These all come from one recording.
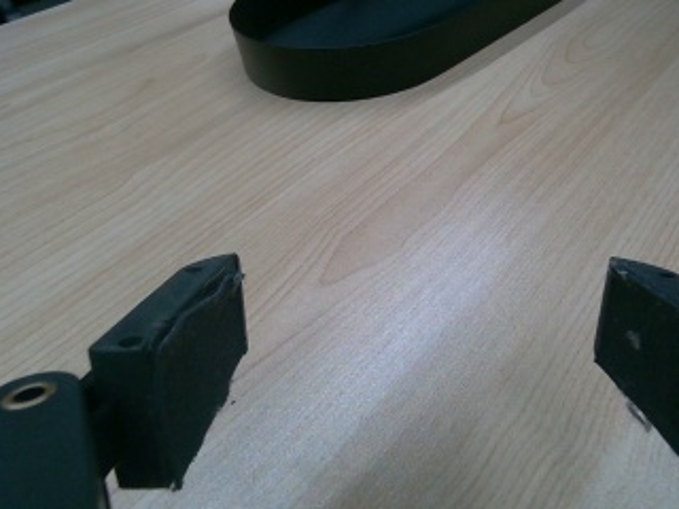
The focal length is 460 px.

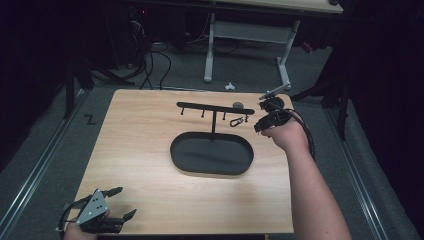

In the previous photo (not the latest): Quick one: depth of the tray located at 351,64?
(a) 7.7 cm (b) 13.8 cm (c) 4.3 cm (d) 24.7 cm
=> d
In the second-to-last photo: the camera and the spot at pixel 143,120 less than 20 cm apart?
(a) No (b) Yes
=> a
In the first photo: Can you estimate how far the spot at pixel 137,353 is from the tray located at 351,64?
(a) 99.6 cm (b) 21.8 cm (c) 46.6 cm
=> b
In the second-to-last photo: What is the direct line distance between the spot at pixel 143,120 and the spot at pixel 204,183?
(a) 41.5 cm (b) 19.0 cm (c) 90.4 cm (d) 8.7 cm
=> d
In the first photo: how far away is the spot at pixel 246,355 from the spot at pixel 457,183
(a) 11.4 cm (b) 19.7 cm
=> a
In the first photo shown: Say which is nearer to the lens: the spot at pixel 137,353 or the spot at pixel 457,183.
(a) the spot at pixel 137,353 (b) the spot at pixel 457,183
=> a
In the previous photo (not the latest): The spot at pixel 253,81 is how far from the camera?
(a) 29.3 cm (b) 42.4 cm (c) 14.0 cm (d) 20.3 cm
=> a
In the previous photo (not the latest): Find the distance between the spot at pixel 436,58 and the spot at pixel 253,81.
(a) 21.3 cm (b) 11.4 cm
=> b
